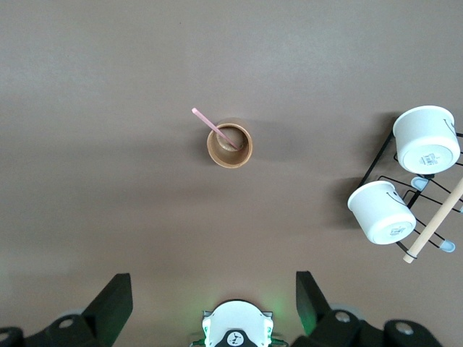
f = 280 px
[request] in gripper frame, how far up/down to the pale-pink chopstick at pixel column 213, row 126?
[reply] Up by 10.5 cm.
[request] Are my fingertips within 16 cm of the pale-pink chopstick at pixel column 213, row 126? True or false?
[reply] False.
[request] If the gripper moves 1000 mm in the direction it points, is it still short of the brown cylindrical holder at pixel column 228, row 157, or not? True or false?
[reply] False.
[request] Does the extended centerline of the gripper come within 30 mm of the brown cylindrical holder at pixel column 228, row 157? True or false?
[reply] False.
